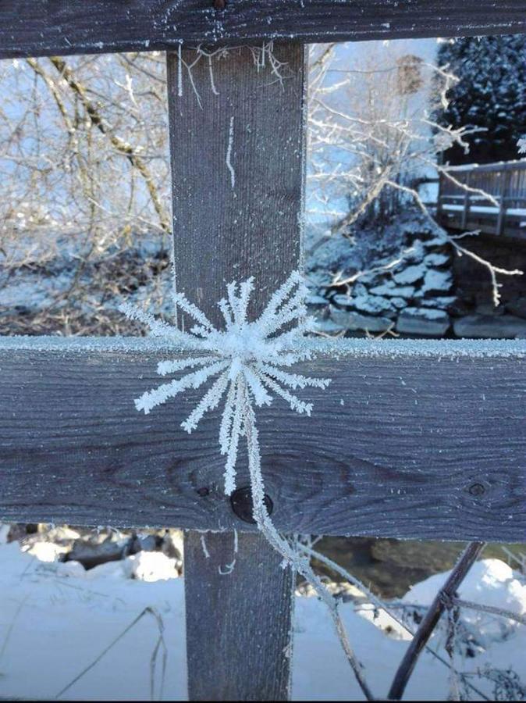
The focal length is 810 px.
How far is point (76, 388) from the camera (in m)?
0.59
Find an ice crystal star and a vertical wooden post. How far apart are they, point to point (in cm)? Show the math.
Ice crystal star: at (236, 359), depth ≈ 50.1 cm
Vertical wooden post: at (210, 255), depth ≈ 58.6 cm
Difference across the image ≈ 7.8 cm
Depth difference = 58.6 − 50.1 = 8.5 cm
Total distance = √(difference across the image² + depth difference²) = √(7.8² + 8.5²) = 11.5 cm
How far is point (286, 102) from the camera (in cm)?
56.9
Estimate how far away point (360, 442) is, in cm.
58.2
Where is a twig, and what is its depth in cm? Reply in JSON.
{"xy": [381, 604], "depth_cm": 67.3}
